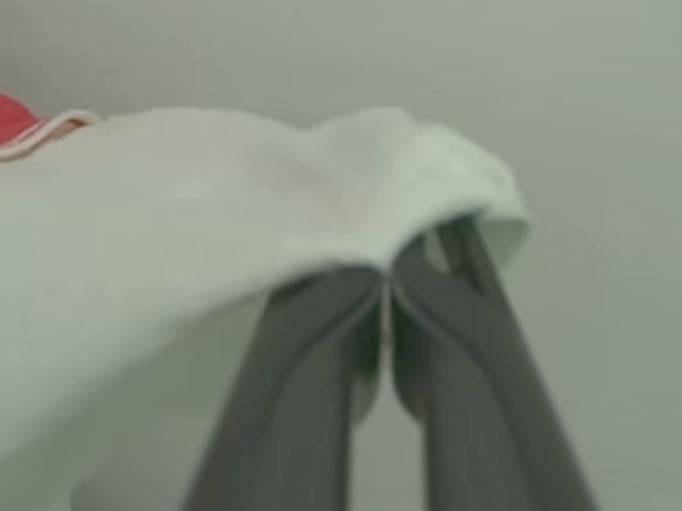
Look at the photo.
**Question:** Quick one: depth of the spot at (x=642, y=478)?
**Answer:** 37.7 centimetres

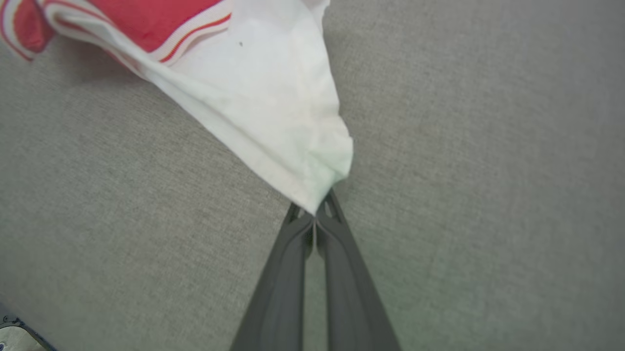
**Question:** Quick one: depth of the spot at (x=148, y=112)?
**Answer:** 13.9 centimetres

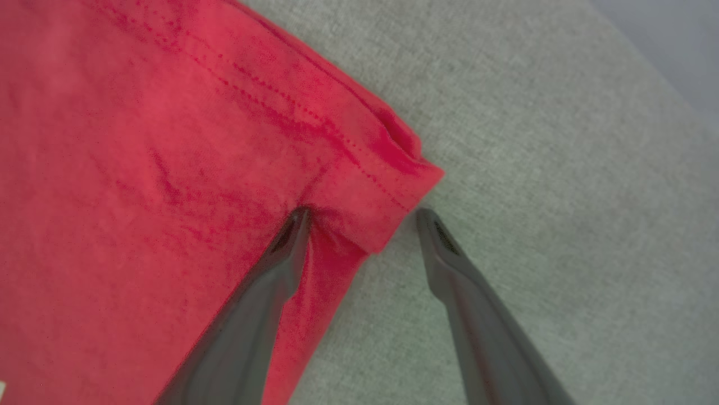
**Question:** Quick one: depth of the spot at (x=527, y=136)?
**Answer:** 10.6 centimetres

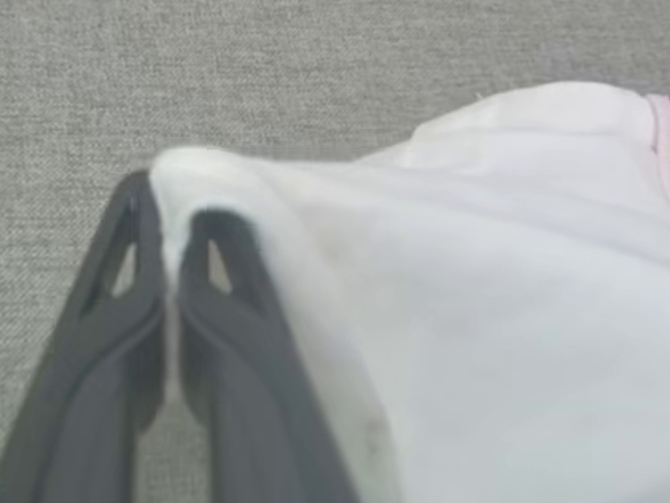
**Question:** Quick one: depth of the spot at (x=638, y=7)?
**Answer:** 23.3 centimetres

